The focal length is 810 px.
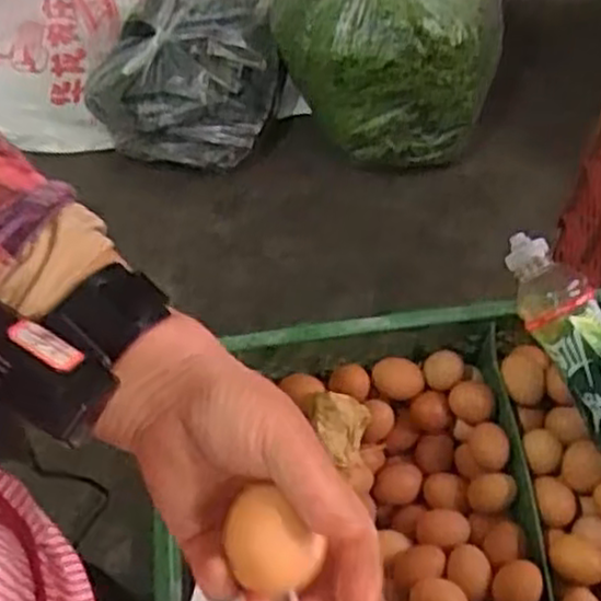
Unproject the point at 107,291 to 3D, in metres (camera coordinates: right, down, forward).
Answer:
(-0.085, -0.004, 0.368)

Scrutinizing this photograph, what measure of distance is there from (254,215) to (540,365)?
0.757m

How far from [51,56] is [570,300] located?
4.122 ft

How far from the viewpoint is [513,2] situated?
179.9 centimetres

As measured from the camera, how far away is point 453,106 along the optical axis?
4.526ft

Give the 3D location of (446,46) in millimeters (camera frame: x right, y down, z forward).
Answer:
(238, -416, 1303)

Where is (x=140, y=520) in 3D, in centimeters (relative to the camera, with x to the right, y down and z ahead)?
(-24.8, 34.3, 130.2)

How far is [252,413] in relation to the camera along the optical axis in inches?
13.63

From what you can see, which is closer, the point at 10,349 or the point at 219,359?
the point at 10,349

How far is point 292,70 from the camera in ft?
4.547

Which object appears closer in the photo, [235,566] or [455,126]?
[235,566]

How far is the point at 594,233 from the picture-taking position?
0.903m

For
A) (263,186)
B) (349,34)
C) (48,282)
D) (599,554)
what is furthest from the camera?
(263,186)

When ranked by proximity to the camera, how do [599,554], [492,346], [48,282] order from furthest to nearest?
1. [492,346]
2. [599,554]
3. [48,282]

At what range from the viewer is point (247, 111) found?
1425 millimetres

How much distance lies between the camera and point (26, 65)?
160.4 centimetres

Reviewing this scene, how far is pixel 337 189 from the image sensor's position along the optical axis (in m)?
1.454

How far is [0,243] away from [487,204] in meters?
1.227

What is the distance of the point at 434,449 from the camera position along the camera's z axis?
822mm

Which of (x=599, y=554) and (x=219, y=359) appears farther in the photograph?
(x=599, y=554)

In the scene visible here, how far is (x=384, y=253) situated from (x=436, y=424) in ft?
2.265

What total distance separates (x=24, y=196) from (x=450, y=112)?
112.4 cm

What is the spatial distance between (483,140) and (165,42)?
1.900 feet
